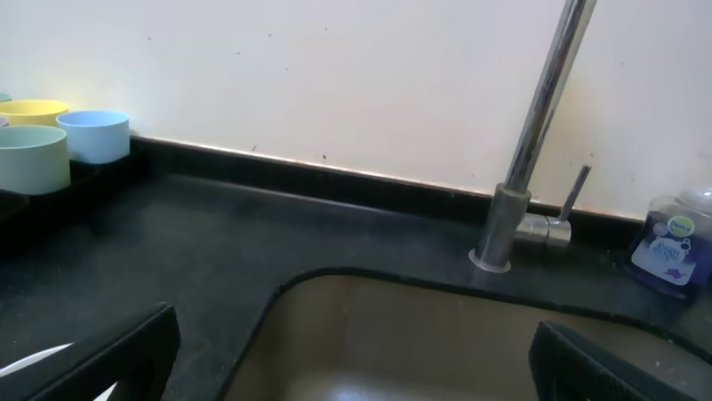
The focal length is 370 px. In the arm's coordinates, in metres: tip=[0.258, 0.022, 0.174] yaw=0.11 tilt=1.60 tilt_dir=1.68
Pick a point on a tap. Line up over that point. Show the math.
Tap: pixel (534, 145)
Going straight down, the gripper lands: below the image
Gap right in the image ≈ 0.177 m
Gap up in the image ≈ 0.284 m
Image right, in the arm's axes = (cos(yaw), sin(yaw)) = (cos(0.11), sin(0.11)) = (0.994, 0.110)
Image up, in the arm's axes = (-sin(yaw), cos(yaw)) = (-0.110, 0.994)
Move = gap right × image right + gap up × image up = 0.177 × (0.994, 0.110) + 0.284 × (-0.110, 0.994) = (0.145, 0.302) m
New position = tip + move = (0.258, 0.022) + (0.145, 0.302) = (0.403, 0.324) m
Distance to move = √(0.145² + 0.302²) = 0.335 m
Lined up before moving (within 0.02 m)? 0.335 ≥ 0.02, so no
